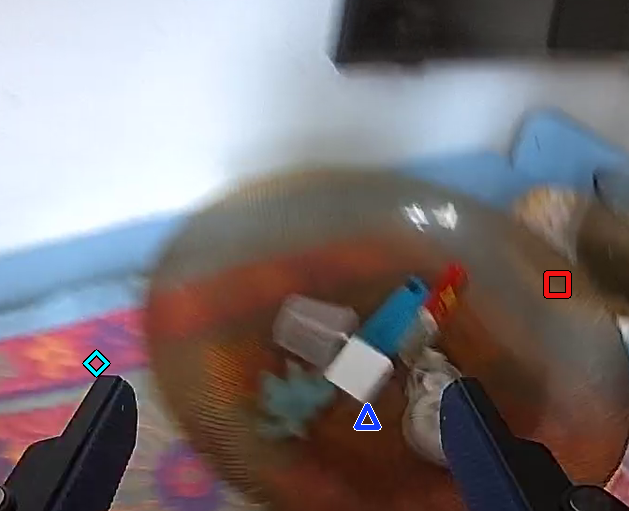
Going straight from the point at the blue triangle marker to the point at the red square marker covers 14.9 cm.
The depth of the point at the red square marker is 34.8 cm.
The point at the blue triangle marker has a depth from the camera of 31.5 cm.
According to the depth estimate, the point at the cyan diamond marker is 31.0 cm from the camera.
